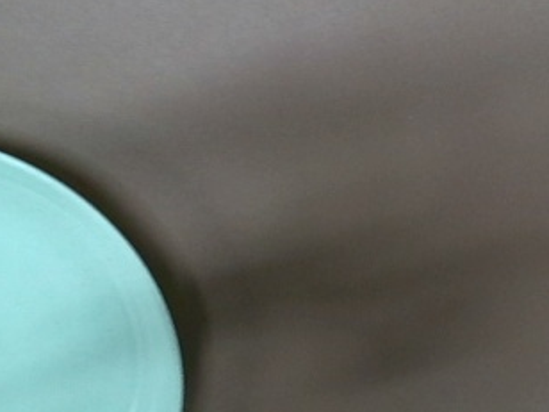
Prompt: Please report the distance between the lens and point x=535, y=225. (in mm) Tell me briefly.
Response: I'd say 284 millimeters.

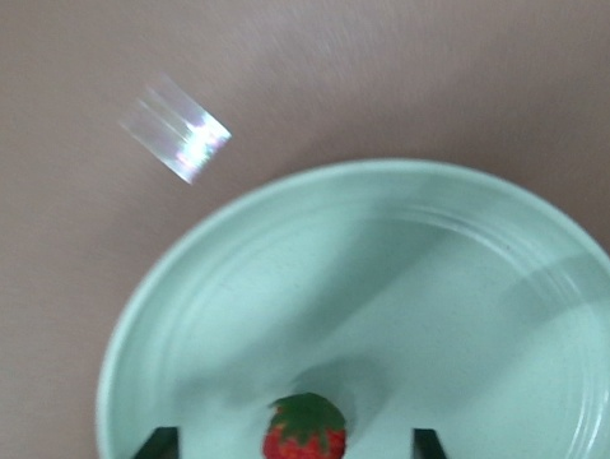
Prompt: Please report the distance between the lens and point x=59, y=152. (in mm) Tell me briefly.
Response: I'd say 176 millimeters.

